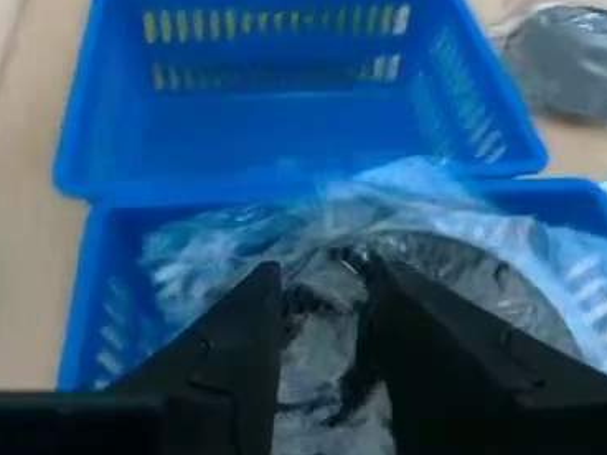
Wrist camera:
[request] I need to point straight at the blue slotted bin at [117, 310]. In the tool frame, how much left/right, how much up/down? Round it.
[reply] It's 0.05 m left and 0.03 m down in the gripper's frame.
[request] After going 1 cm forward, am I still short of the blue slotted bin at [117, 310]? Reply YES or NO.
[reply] YES
